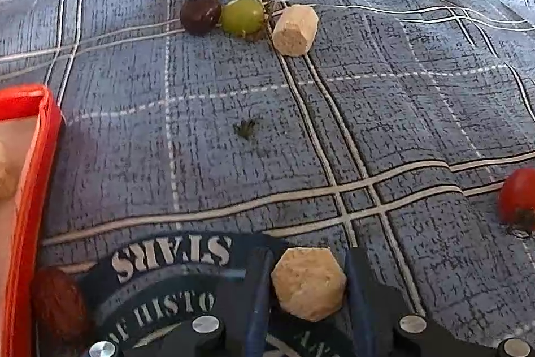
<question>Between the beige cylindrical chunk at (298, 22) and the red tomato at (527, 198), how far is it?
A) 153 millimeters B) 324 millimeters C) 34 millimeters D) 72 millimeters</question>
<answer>A) 153 millimeters</answer>
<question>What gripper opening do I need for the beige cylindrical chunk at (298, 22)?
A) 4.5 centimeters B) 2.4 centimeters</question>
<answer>B) 2.4 centimeters</answer>
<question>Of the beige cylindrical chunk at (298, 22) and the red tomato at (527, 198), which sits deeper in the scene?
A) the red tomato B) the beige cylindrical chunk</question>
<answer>B) the beige cylindrical chunk</answer>
